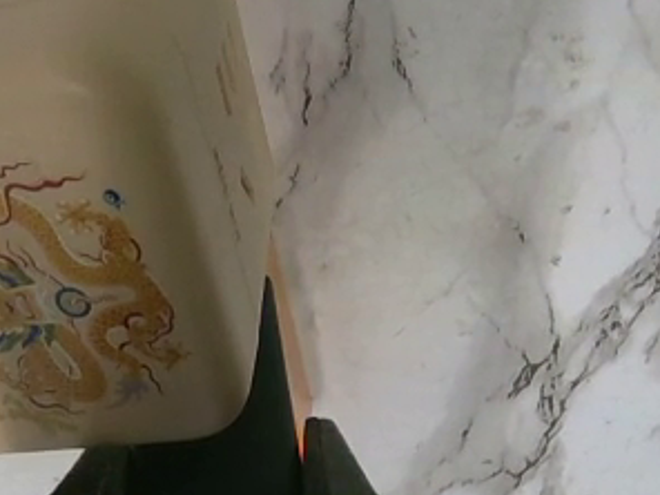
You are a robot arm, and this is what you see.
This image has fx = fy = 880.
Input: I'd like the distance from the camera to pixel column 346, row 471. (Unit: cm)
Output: Its depth is about 11.4 cm.
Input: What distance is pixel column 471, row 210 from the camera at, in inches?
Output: It's about 8.1 in away.
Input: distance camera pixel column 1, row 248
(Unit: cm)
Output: Maybe 9.1 cm.
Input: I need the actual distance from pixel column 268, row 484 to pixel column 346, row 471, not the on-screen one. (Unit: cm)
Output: About 1.7 cm, straight-line.
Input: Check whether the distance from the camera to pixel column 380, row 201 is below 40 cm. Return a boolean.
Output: true
